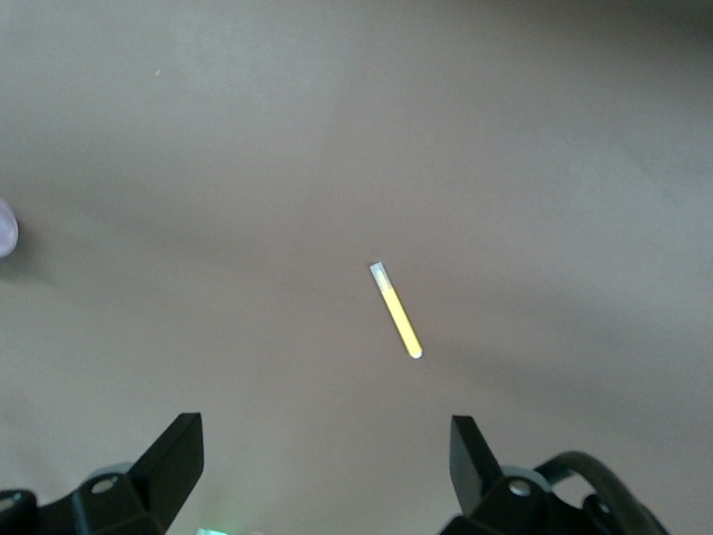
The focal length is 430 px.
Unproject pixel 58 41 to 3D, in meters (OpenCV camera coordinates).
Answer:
(-0.358, -0.271, 0.509)

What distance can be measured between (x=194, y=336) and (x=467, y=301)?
1.199ft

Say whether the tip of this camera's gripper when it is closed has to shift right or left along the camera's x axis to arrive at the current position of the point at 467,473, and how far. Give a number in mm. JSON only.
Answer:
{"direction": "right", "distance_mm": 42}

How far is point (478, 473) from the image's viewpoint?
0.376 feet

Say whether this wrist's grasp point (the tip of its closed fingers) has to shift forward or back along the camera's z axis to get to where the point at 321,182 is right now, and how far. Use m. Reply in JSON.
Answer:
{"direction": "forward", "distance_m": 0.352}

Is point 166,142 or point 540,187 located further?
point 166,142

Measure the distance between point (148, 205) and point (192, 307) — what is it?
142 millimetres

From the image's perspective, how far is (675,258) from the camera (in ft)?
1.62

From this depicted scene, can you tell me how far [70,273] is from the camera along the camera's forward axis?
1.916 feet

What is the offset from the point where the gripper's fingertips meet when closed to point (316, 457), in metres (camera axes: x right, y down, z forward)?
(-0.049, 0.209, 0.449)

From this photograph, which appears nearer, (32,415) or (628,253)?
(628,253)

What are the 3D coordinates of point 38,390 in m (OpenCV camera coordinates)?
(-0.480, 0.181, 0.638)

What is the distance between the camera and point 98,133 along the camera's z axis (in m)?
0.53

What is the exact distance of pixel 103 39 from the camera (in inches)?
19.78

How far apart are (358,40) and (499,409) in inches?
19.01

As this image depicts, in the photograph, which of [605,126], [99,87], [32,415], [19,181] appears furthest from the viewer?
[32,415]

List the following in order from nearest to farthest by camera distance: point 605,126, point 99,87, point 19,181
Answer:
point 605,126 → point 99,87 → point 19,181

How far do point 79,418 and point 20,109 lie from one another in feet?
1.44

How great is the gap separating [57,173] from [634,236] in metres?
0.71

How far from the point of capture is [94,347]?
60.9 centimetres

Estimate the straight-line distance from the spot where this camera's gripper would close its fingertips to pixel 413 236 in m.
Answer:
0.38

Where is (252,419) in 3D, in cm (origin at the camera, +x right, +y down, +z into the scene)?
(-15.1, 21.3, 60.8)

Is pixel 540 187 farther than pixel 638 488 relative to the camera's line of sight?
No

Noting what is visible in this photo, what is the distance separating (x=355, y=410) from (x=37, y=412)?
19.27 inches

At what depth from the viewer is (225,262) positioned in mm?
555

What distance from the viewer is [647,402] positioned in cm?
53.9

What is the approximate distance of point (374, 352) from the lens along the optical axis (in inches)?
22.15
